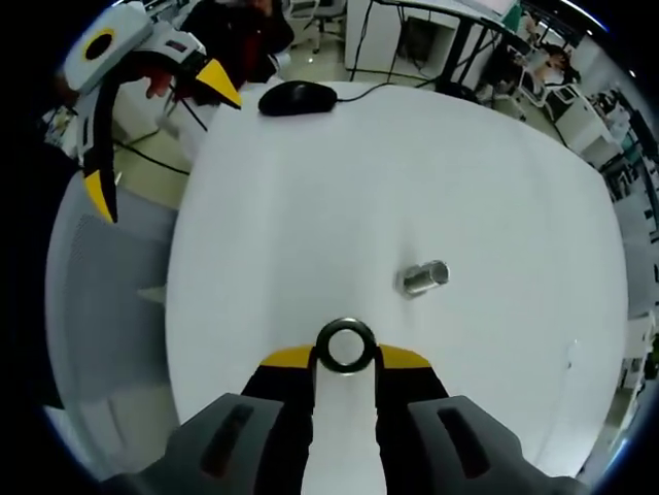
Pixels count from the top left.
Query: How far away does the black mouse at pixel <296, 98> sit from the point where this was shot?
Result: About 0.233 m
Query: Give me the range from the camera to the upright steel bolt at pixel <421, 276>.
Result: About 0.147 m
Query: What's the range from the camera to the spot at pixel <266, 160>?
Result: About 0.234 m
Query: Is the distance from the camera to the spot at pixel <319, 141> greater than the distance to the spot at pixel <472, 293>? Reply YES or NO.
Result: YES
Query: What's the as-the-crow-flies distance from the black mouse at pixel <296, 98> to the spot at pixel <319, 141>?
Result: About 0.077 m
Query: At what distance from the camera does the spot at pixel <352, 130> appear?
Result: About 0.244 m
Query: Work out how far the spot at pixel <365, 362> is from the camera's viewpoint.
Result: About 0.121 m
